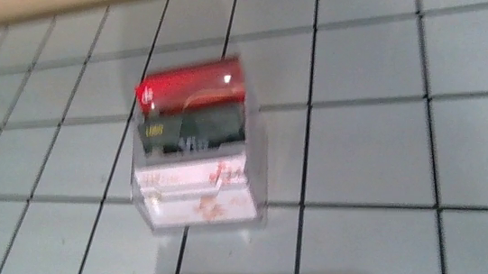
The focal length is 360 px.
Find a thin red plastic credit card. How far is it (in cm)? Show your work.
Position in the image: (207, 84)
Endpoints: (136, 97), (244, 78)
Size in the image = sqrt((244 - 136)^2 + (97 - 78)^2) = 110 px
Real size: about 9.5 cm
Distance from the camera = focal length * real size / size in the image = 360 * 9.5 / 110 = 31.1 cm
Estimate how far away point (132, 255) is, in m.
0.319
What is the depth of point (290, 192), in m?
0.300
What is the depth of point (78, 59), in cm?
47.9
